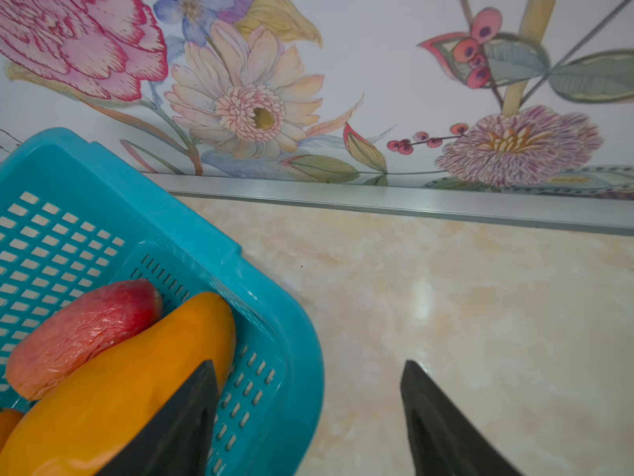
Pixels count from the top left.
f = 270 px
Q: How far is it from the spot at [41, 401] over to the spot at [539, 151] (m)? No need to be exact. Just the number.
A: 0.35
Q: Compared with the spot at [432, 24], is the spot at [390, 179] closer to the camera? (Y/N)
A: N
Q: Camera distance of the spot at [539, 151] (m)? No need to be exact. Just the number.
A: 0.18
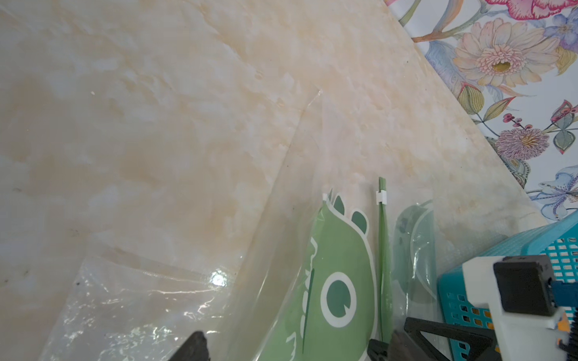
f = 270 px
Q: How far is it from the spot at [105, 276] over to the spot at [364, 228] (m)? No need to be exact. Just the number.
A: 0.22
Q: Compared with the spot at [364, 228], is the spot at [540, 139] closer to the camera? (Y/N)
A: N
Q: Camera distance of the spot at [17, 255] (m)? No need to be exact. Just the number.
A: 0.14
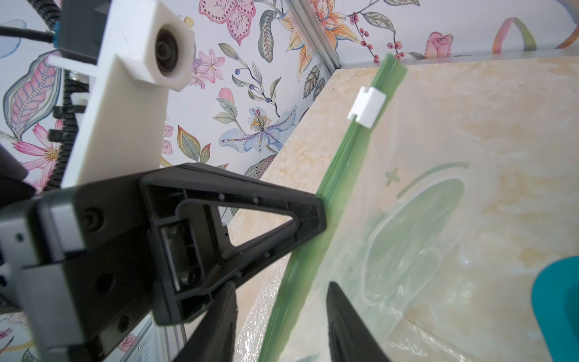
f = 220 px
Q: How far is it from the spot at [157, 312] over to the spot at [222, 352] (m)? No need to be exact. Just the number.
A: 0.04
Q: Compared with the spot at [354, 65], is the spot at [222, 352] closer to the camera? (Y/N)
A: Y
Q: Camera distance of the spot at [60, 349] (m)? No need to be exact. Just the number.
A: 0.07
